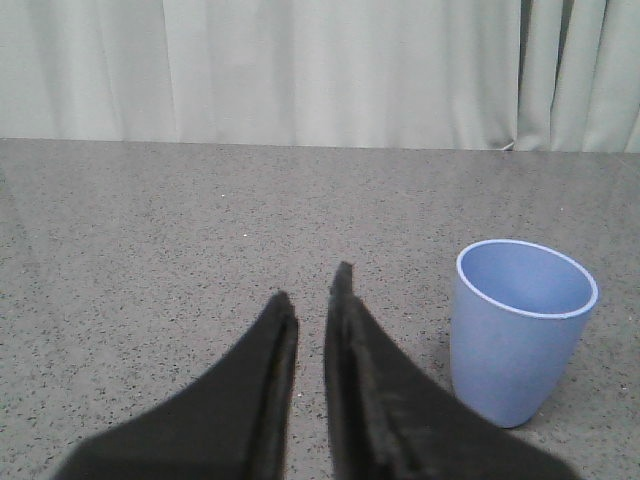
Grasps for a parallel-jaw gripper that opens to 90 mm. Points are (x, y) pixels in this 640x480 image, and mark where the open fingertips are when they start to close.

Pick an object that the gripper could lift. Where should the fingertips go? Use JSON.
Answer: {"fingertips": [[441, 291], [594, 337]]}

